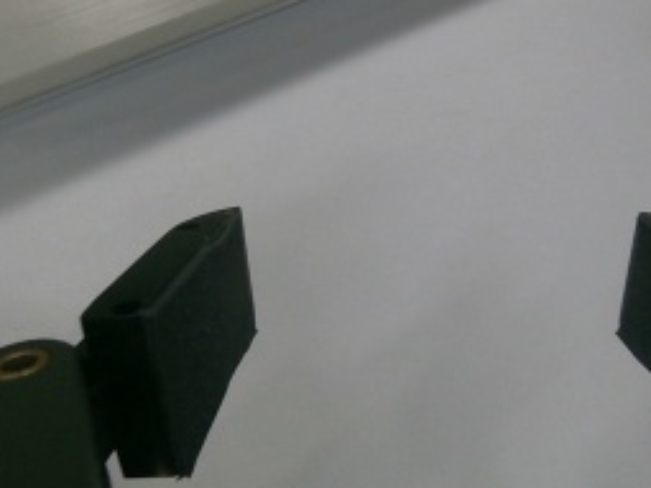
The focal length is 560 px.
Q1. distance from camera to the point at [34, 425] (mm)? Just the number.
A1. 65

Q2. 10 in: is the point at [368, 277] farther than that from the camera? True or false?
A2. False.

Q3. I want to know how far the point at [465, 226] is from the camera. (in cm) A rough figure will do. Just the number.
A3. 19

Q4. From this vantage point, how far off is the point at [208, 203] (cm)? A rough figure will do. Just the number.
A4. 20

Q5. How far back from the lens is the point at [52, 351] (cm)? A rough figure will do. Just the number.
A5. 8

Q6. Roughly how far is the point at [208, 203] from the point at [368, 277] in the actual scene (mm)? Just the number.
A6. 63

